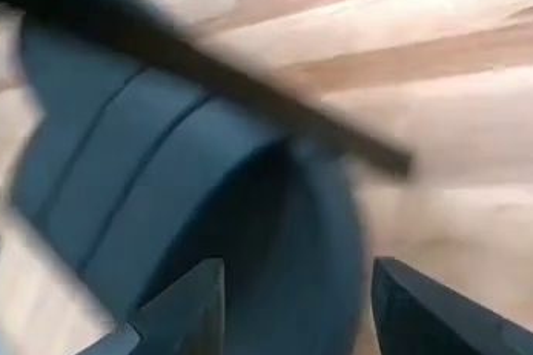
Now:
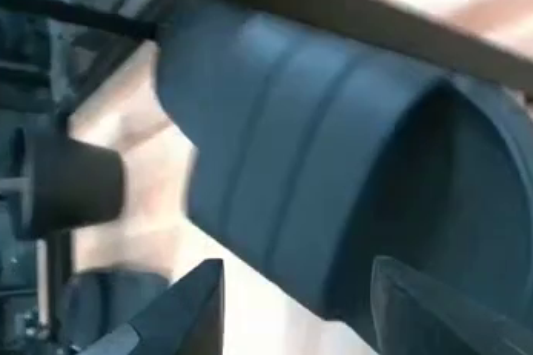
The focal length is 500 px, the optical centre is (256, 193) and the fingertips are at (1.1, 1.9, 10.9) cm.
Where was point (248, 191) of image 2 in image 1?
[72, 198]
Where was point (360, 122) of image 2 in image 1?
[196, 160]
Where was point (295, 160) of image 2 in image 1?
[126, 180]
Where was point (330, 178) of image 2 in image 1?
[155, 209]
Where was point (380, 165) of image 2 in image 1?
[209, 206]
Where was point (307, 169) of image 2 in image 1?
[135, 193]
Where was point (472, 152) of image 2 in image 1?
[296, 214]
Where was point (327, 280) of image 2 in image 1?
[141, 295]
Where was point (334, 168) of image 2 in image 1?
[160, 200]
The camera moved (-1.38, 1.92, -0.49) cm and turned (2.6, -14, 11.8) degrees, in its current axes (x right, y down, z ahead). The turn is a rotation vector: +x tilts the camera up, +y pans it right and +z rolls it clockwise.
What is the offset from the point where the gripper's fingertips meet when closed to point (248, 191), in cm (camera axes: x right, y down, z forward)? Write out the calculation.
Same point in image 1: (72, 198)
Lens distortion: small
With the camera's turn undone = (72, 198) rotated by (-2.6, 14, -11.8) degrees = (207, 243)
Shift in y = 243 - 191 = 52 px
Pixels from centre = 243 - 193 = 50 px
Depth = (focal length * move down - pixels from centre * move ahead) / shift = (500 * 1.92 - 50 * (-0.49)) / 52 = (960 - (-24.5)) / 52 = 984.5 / 52 = 18.9 cm
Right of the camera = (x - centre x) * depth / focal length = (248 - 256) * 18.9 / 500 = -0.3 cm
Down from the camera = (y - centre y) * depth / focal length = (191 - 193) * 18.9 / 500 = -0.1 cm
Offset = (right, down, depth) - fingertips = (-0.3, -0.1, 18.9) - (1.1, 1.9, 10.9) = (-1.4, -2.0, 8.0) cm
Is that point where the fingertips would close? no
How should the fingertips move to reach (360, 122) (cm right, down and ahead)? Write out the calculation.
Same point in image 1: (196, 160)
Lens distortion: small
With the camera's turn undone = (196, 160) rotated by (-2.6, 14, -11.8) degrees = (315, 183)
Shift in y = 183 - 122 = 61 px
Pixels from centre = 183 - 193 = -10 px
Depth = (focal length * move down - pixels from centre * move ahead) / shift = (500 * 1.92 - (-10) * (-0.49)) / 61 = (960 - 4.9) / 61 = 955.1 / 61 = 15.7 cm
Right of the camera = (x - centre x) * depth / focal length = (360 - 256) * 15.7 / 500 = 3.3 cm
Down from the camera = (y - centre y) * depth / focal length = (122 - 193) * 15.7 / 500 = -2.2 cm
Offset = (right, down, depth) - fingertips = (3.3, -2.2, 15.7) - (1.1, 1.9, 10.9) = (2.2, -4.1, 4.8) cm
Is that point where the fingertips would close? no
